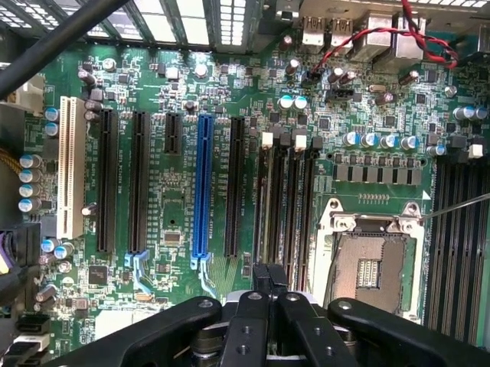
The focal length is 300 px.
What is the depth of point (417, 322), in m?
0.21
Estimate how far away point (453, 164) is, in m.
0.21
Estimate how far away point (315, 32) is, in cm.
18.3
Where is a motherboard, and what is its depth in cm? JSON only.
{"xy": [193, 167], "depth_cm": 19.9}
